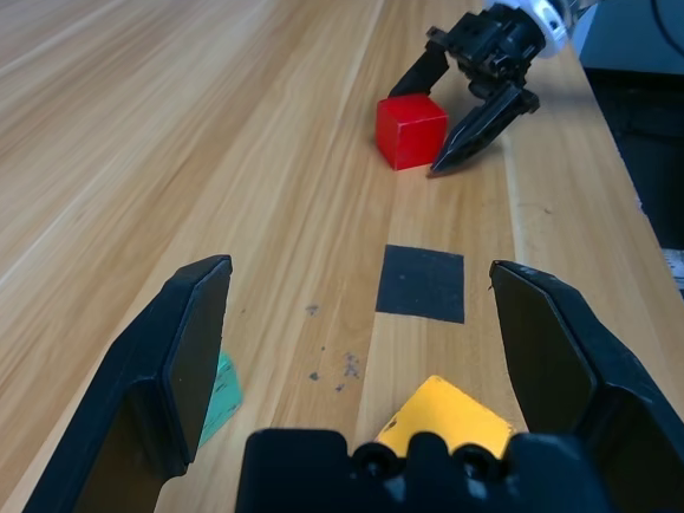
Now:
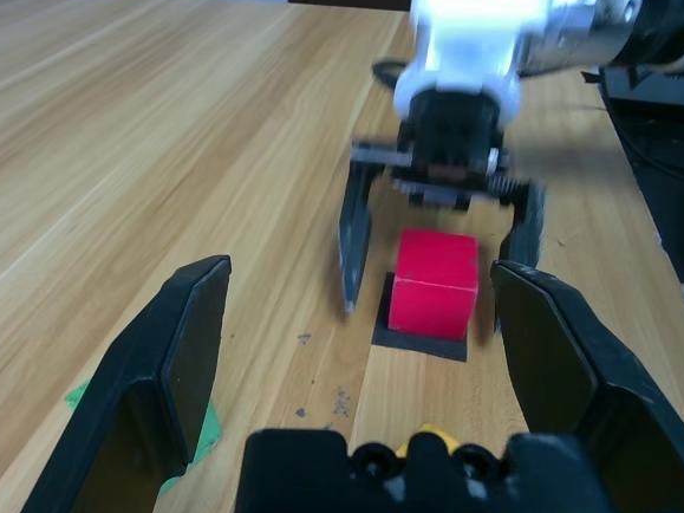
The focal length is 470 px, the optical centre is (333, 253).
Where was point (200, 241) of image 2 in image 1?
[205, 224]
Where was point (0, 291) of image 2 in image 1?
[17, 279]
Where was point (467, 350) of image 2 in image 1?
[464, 313]
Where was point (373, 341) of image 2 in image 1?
[377, 308]
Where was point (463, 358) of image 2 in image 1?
[461, 320]
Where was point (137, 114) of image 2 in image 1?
[130, 102]
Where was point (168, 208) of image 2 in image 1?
[171, 193]
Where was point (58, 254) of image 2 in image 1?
[68, 242]
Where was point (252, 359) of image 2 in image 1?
[264, 331]
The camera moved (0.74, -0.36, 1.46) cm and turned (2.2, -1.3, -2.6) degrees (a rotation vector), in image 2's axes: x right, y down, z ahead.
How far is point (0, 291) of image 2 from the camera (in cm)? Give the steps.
In image 1: (17, 279)
Lens distortion: small
Corrected for the turn = (17, 279) rotated by (-2.2, 1.3, 2.6) degrees = (30, 283)
Shift in x = 30 - 0 = 30 px
Pixels from centre = 30 - 333 = -303 px
Depth = (focal length × move right - pixels from centre × move ahead) / shift = (470 × 0.74 - (-303) × 1.46) / 30 = (347.8 - (-442.38)) / 30 = 790.18 / 30 = 26.3 cm
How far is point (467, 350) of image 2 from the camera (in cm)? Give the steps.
In image 1: (464, 313)
Lens distortion: small
Corrected for the turn = (464, 313) rotated by (-2.2, 1.3, 2.6) degrees = (473, 338)
Shift in y = 338 - 350 = -12 px
Pixels from centre = 338 - 253 = 85 px
Depth = (focal length × move down - pixels from centre × move ahead) / shift = (470 × (-0.36) - 85 × 1.46) / (-12) = (-169.2 - 124.1) / (-12) = -293.3 / (-12) = 24.4 cm
